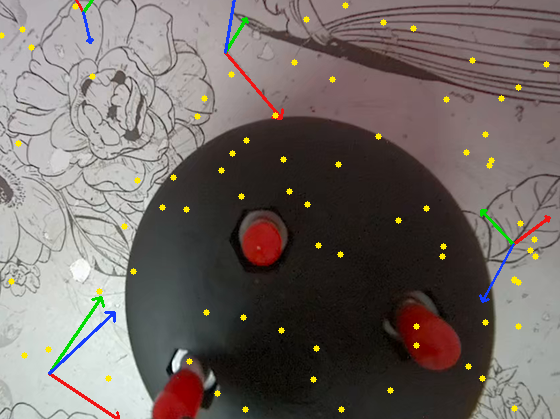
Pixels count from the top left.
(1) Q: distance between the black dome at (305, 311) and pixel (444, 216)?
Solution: 0.047 m
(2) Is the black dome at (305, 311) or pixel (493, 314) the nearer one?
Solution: the black dome at (305, 311)
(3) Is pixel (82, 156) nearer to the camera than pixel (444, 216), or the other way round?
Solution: pixel (444, 216)
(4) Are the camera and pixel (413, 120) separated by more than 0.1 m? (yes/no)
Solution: yes
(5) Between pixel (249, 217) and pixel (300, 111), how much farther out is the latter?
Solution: 0.106 m
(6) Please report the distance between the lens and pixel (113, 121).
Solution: 0.223 m
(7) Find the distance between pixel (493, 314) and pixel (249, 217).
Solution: 0.071 m
